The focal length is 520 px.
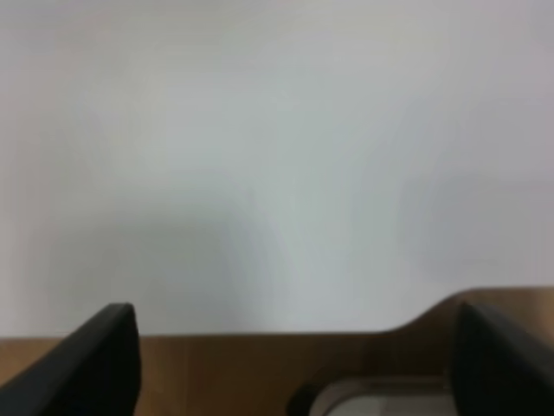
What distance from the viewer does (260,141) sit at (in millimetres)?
336

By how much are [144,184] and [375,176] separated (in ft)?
0.484

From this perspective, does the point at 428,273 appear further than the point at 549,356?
Yes

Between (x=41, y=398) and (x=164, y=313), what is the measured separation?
262 millimetres

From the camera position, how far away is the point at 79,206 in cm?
33.9

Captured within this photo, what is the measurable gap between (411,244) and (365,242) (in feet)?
0.094

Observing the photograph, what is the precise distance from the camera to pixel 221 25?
1.106ft

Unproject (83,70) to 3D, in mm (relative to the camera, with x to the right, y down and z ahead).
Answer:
(-123, -86, 341)

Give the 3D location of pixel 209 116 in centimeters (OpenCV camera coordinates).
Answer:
(-4.2, -5.6, 33.8)

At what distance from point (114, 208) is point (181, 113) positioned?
7.4 cm

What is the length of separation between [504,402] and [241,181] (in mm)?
255

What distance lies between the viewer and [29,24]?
13.42 inches

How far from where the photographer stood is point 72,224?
0.338 m

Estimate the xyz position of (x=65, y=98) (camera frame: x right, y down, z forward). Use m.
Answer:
(-0.135, -0.068, 0.341)

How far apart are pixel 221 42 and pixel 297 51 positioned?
0.049 meters

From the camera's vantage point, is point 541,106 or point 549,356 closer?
point 549,356

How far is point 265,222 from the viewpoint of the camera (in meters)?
0.335

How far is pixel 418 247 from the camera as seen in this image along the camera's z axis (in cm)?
33.1

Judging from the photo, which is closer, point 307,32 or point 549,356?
point 549,356

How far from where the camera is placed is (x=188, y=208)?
0.337 metres

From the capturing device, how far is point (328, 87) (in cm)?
33.6
